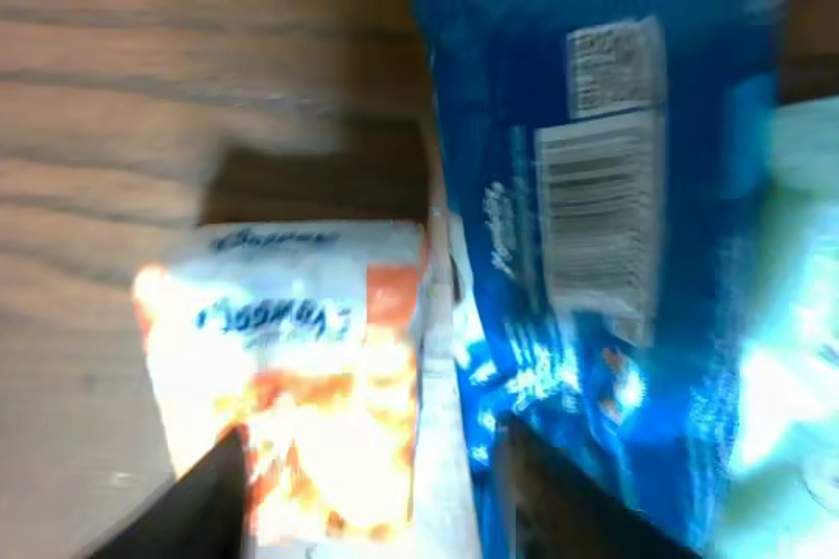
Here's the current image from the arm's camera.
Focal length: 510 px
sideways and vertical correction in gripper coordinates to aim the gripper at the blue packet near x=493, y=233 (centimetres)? 2.6 centimetres right, 3.8 centimetres up.
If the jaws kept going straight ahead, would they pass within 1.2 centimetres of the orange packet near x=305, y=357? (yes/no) No.
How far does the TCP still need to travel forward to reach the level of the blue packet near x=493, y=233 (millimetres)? 22 millimetres forward.
